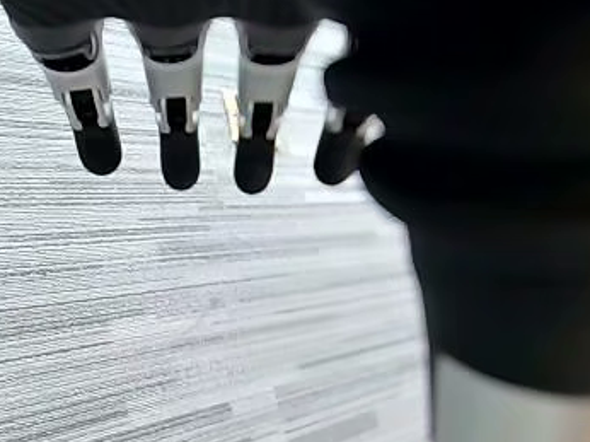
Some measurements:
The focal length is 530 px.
In the real scene, pixel column 220, row 316 and pixel column 282, row 93 are separated by 66.7 centimeters, point to point.
Between pixel column 289, row 437 and pixel column 457, row 316, the lens is nearest to pixel column 457, row 316.
From where the picture was taken, pixel column 222, row 265 is about 80.2 centimeters away.
From the viewpoint of this photo, pixel column 282, row 93 is 13.5 centimeters away.
Of pixel column 389, row 328 and pixel column 220, row 316, the more distant from the viewpoint is pixel column 389, row 328.
